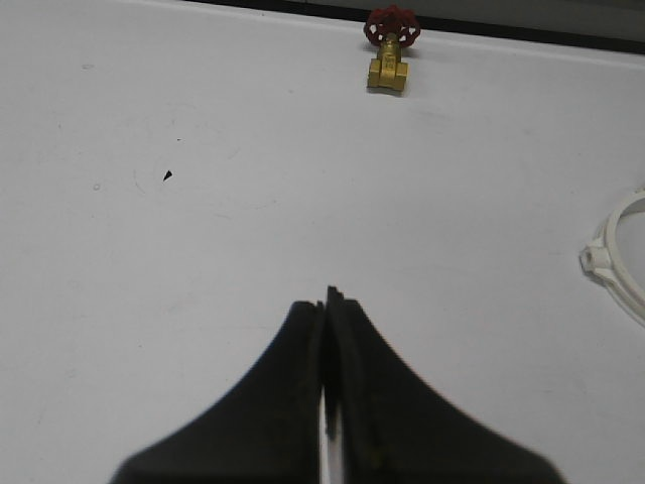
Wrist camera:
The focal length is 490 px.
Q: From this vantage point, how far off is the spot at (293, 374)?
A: 86 millimeters.
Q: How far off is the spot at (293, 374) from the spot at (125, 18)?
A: 489 millimeters.
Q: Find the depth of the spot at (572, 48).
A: 491 millimeters.
